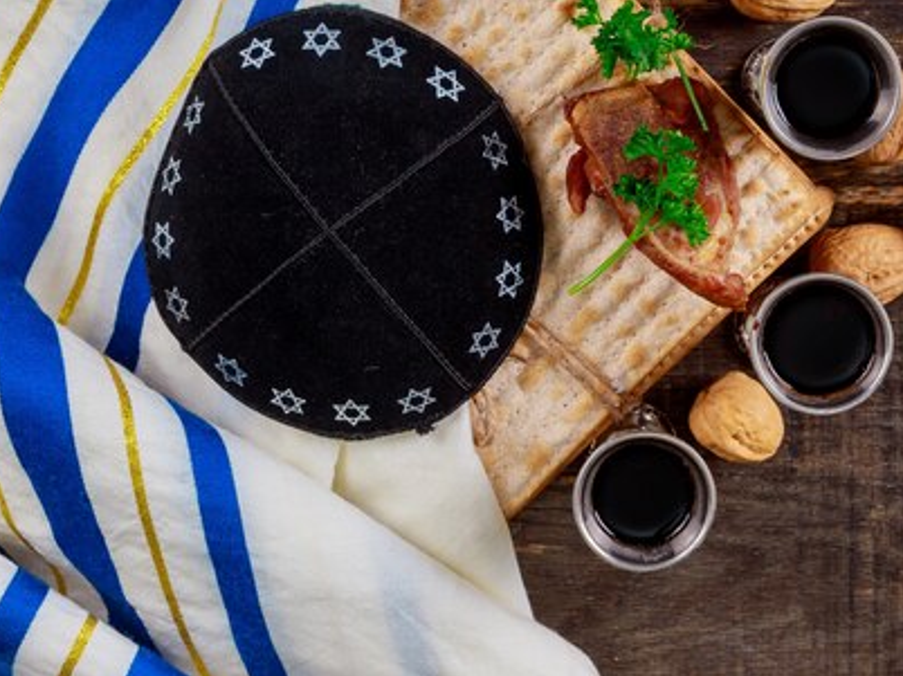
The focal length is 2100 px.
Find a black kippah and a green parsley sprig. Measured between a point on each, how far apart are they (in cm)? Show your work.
Black kippah: at (344, 223), depth ≈ 73.5 cm
Green parsley sprig: at (657, 194), depth ≈ 75.8 cm
Difference in the image plane ≈ 11.1 cm
Depth difference = 75.8 - 73.5 = 2.3 cm
Total distance = √(difference in the image plane² + depth difference²) = √(11.1² + 2.3²) = 11.3 cm
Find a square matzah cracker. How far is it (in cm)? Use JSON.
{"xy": [542, 61], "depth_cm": 80.9}
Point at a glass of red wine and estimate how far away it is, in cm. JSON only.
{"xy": [643, 497], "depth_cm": 82.5}
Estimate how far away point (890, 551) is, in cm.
85.2
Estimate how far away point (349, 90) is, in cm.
73.9
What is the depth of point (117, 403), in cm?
77.5
